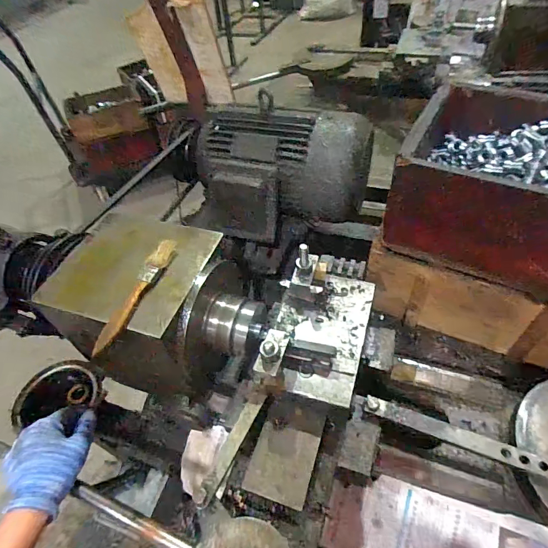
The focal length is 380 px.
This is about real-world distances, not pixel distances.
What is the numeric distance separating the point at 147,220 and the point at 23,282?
0.704 feet

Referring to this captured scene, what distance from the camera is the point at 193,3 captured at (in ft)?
2.364

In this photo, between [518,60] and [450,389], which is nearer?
[450,389]

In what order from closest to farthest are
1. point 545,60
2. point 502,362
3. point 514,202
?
point 514,202 < point 502,362 < point 545,60

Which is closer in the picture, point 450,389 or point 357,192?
point 450,389

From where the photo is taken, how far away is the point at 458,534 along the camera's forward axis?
46.4 cm

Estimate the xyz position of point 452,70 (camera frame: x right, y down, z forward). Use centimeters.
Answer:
(54.3, -61.9, 115.1)

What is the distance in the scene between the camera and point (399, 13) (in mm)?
2368

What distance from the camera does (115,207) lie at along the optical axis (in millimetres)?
615

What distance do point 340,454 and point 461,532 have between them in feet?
0.636

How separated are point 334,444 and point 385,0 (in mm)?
2756

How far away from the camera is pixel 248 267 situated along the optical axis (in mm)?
680

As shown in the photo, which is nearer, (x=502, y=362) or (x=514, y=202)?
(x=514, y=202)

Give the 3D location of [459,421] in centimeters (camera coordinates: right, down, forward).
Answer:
(23.8, 18.8, 48.4)

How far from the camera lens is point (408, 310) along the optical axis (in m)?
0.662

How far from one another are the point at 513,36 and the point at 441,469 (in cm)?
108.3

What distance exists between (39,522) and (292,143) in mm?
593

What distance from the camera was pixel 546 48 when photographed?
3.074 feet

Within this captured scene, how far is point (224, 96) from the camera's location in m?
0.873

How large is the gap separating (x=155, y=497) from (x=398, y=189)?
0.600m

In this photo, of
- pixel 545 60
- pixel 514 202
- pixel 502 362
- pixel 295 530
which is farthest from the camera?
pixel 545 60

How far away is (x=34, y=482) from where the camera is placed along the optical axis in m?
0.386

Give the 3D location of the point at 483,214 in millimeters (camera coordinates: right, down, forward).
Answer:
(278, -79, 501)
